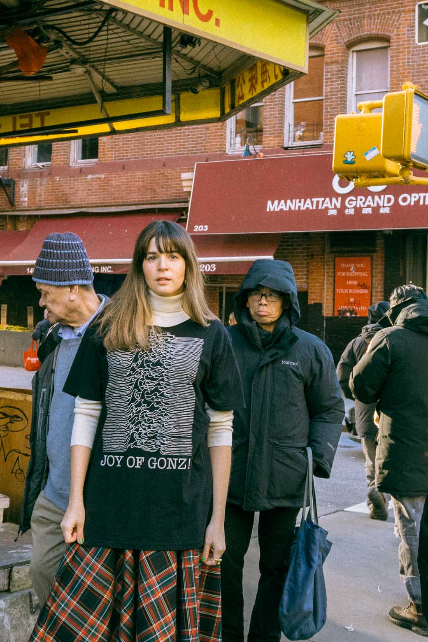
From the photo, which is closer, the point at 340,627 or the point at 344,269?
the point at 340,627

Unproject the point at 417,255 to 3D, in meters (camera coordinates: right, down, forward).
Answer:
(3.74, -1.23, 17.86)

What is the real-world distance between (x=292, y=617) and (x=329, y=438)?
890mm

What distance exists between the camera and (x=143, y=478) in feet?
10.6

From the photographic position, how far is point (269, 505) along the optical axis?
4.55 m

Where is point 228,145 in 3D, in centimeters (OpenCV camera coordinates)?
(29, -367, 1966)

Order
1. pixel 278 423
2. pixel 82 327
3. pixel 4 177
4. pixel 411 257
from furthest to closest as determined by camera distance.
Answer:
pixel 4 177, pixel 411 257, pixel 278 423, pixel 82 327

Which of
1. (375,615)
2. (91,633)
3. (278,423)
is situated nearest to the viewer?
(91,633)

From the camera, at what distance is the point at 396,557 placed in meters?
6.95

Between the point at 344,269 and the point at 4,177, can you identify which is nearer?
the point at 344,269

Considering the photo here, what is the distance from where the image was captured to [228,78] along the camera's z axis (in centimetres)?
728

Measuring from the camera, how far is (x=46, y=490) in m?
3.76

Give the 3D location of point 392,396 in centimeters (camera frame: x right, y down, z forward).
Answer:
(97, 41, 532)

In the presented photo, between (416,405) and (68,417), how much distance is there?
224cm

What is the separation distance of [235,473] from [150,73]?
13.5 ft

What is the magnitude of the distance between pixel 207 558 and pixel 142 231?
3.83 feet

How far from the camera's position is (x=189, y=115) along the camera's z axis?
762cm

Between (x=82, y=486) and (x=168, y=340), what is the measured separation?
0.59 metres

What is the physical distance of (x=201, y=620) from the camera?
356 centimetres

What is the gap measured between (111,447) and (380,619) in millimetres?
2956

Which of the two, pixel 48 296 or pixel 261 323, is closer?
pixel 48 296

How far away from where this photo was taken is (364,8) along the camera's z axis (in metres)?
18.4

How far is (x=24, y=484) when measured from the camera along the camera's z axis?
5.61 m
